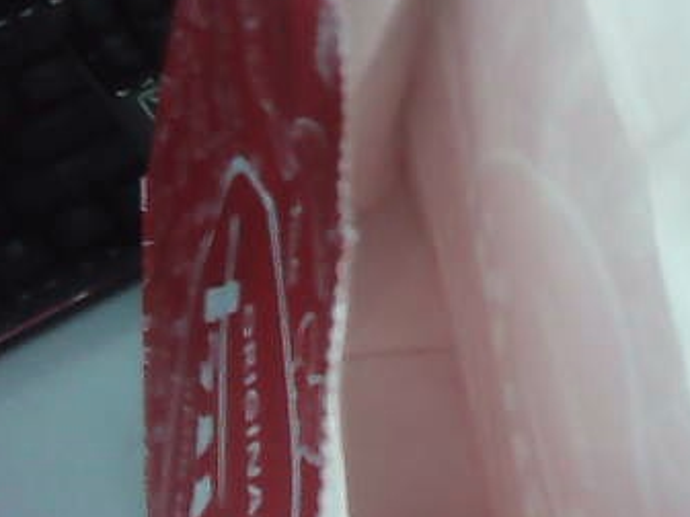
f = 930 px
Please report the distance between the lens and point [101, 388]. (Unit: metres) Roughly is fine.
About 0.36 metres.
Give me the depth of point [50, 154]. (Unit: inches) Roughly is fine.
About 14 inches.
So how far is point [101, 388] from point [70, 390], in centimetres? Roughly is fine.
About 1 centimetre.
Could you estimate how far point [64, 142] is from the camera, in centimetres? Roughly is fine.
About 37 centimetres.
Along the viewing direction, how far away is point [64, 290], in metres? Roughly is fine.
About 0.35 metres.
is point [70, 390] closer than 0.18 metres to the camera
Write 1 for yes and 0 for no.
0
